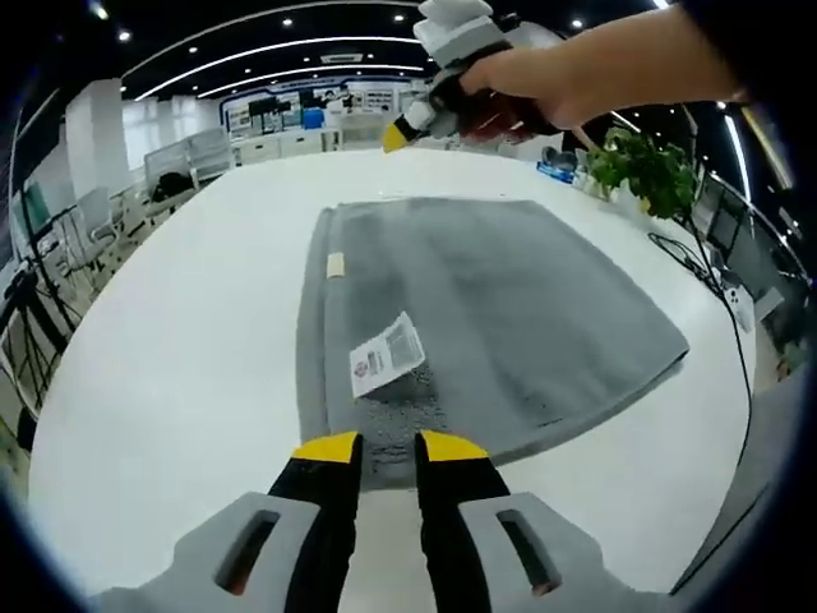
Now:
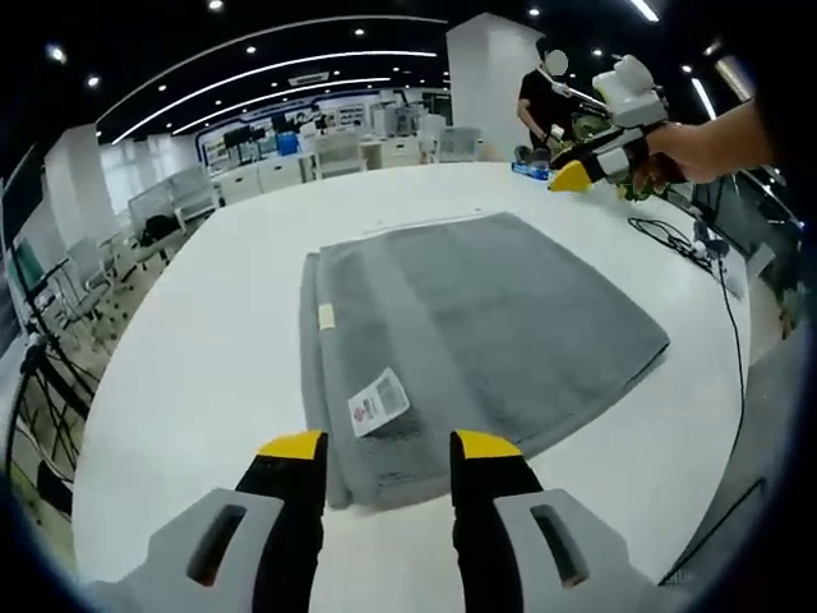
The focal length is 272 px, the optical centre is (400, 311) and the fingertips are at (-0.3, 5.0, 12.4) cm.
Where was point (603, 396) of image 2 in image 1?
[627, 390]
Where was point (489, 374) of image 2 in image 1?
[511, 348]
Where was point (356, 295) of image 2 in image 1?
[372, 251]
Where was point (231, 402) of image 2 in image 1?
[219, 347]
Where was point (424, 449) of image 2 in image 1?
[437, 420]
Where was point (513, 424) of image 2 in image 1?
[538, 405]
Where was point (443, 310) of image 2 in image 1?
[464, 279]
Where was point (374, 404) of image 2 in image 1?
[381, 357]
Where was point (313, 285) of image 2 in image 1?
[325, 236]
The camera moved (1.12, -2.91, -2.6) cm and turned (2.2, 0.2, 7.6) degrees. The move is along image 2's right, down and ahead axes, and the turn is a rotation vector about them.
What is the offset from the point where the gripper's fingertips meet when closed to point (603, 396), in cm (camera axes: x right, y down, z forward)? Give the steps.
Same point in image 1: (627, 390)
Lens distortion: too large to triangulate
Depth by eye ≈ 17.5 cm
Right of the camera ≈ 17.2 cm
Down from the camera ≈ 7.2 cm
Offset = (right, down, depth) − fingertips = (17.2, 7.2, 17.5) − (-0.3, 5.0, 12.4) = (17.5, 2.2, 5.1) cm
Between the fingers? no
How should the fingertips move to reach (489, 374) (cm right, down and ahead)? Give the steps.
Same point in image 1: (511, 348)
Lens distortion: too large to triangulate
Depth by eye ≈ 20.9 cm
Right of the camera ≈ 7.2 cm
Down from the camera ≈ 5.1 cm
Offset = (right, down, depth) − fingertips = (7.2, 5.1, 20.9) − (-0.3, 5.0, 12.4) = (7.5, 0.1, 8.5) cm
Between the fingers? no
